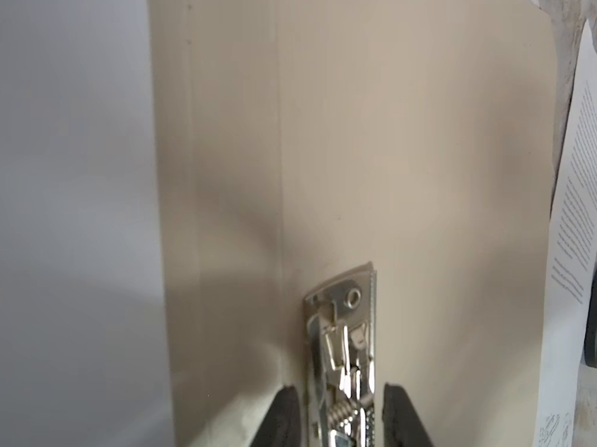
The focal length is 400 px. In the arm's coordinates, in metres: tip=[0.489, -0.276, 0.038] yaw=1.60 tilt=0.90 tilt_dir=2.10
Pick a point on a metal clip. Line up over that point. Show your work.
Metal clip: pixel (341, 303)
Going straight down, the gripper lands at: (285, 382)
Offset right in the picture ≈ 0.018 m
Offset up in the picture ≈ 0.016 m
Picture right, in the arm's axes = (cos(yaw), sin(yaw)) = (cos(1.60), sin(1.60)) = (-0.029, 1.000)
Picture up, in the arm's axes = (-sin(yaw), cos(yaw)) = (-1.000, -0.029)
Move = offset right * picture right + offset up * picture up = 0.018 * (-0.029, 1.000) + 0.016 * (-1.000, -0.029) = (-0.017, 0.018) m
Goal = tip + move = (0.489, -0.276) + (-0.017, 0.018) = (0.472, -0.258) m
Length of the move = sqrt((-0.017)^2 + 0.018^2) = 0.025 m
Lined up before the move (within 0.02 m)? 0.025 >= 0.02, so no
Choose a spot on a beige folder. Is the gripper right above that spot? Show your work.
Beige folder: pixel (357, 69)
Going straight down, the gripper lands at: (285, 382)
Offset right in the picture ≈ 0.027 m
Offset up in the picture ≈ 0.081 m
Picture right, in the arm's axes = (cos(yaw), sin(yaw)) = (cos(1.60), sin(1.60)) = (-0.029, 1.000)
Picture up, in the arm's axes = (-sin(yaw), cos(yaw)) = (-1.000, -0.029)
Move = offset right * picture right + offset up * picture up = 0.027 * (-0.029, 1.000) + 0.081 * (-1.000, -0.029) = (-0.082, 0.025) m
Goal = tip + move = (0.489, -0.276) + (-0.082, 0.025) = (0.407, -0.251) m
Length of the move = sqrt((-0.082)^2 + 0.025^2) = 0.086 m
Lined up (within 0.02 m)? 0.086 >= 0.02, so no
